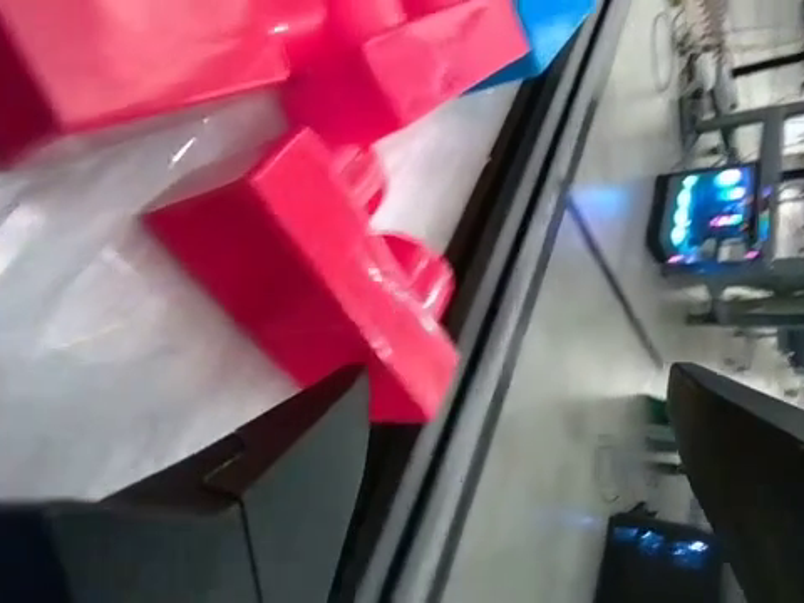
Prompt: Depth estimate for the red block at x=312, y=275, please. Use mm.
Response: Roughly 104 mm

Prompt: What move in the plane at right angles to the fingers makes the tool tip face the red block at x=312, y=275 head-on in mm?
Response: 39 mm left and 23 mm up

